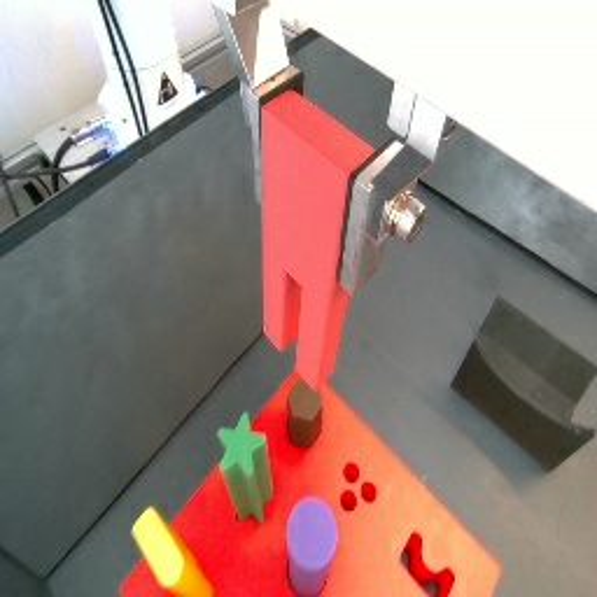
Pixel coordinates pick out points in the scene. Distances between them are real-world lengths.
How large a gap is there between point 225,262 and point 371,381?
0.692 feet

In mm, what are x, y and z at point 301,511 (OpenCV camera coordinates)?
(7, 103, 236)

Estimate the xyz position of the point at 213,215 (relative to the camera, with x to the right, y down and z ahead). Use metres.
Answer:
(-0.094, -0.077, 0.439)

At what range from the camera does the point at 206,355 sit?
436mm

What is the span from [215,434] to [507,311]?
37.5cm

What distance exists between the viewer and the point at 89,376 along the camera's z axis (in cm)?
36.9

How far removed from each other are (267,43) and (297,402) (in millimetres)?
243

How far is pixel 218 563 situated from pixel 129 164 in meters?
0.338

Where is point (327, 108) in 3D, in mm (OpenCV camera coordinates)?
(53, -211, 532)

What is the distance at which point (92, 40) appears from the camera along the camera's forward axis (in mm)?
737

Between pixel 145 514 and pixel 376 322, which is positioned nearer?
pixel 145 514

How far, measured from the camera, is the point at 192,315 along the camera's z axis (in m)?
0.426

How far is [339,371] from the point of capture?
455 millimetres

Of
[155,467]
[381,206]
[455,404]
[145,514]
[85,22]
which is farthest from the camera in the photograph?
[85,22]

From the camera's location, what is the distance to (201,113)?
1.486 feet

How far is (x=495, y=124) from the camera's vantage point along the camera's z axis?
0.232ft

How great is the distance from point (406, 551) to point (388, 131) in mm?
464

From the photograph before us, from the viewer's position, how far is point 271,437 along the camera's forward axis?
14.37 inches

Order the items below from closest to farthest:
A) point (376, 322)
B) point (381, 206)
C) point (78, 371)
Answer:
point (381, 206)
point (78, 371)
point (376, 322)

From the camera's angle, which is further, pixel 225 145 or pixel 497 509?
pixel 225 145

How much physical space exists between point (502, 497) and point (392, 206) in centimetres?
37.8

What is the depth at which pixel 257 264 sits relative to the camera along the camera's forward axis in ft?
1.548

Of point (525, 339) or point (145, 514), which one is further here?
point (525, 339)
